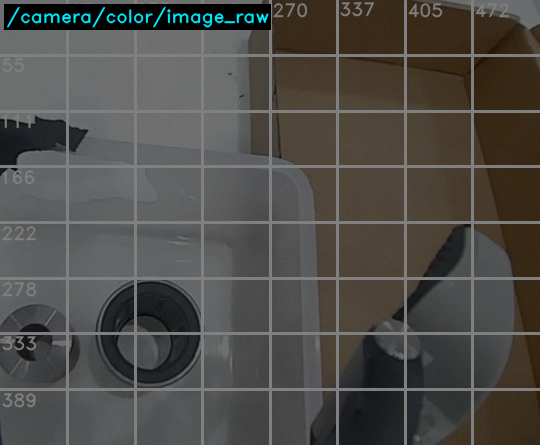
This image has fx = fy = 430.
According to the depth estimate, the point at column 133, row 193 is 0.24 m from the camera.
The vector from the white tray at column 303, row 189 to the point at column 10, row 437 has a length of 0.21 m.
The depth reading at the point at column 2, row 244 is 0.25 m.
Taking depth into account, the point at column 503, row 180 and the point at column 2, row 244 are 0.39 m apart.
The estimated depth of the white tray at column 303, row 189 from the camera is 0.22 m.
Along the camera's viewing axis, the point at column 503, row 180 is 0.38 m out.
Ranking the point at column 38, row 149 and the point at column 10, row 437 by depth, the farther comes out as the point at column 10, row 437.
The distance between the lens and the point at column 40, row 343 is 0.21 m.
